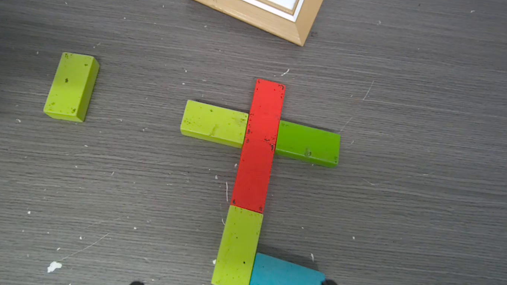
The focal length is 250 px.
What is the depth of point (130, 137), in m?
0.238
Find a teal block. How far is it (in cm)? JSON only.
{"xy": [286, 282], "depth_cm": 19.7}
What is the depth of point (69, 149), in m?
0.232
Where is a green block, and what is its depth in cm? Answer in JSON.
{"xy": [308, 145], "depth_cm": 22.9}
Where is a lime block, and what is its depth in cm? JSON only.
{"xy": [237, 250], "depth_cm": 20.2}
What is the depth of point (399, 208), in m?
0.230
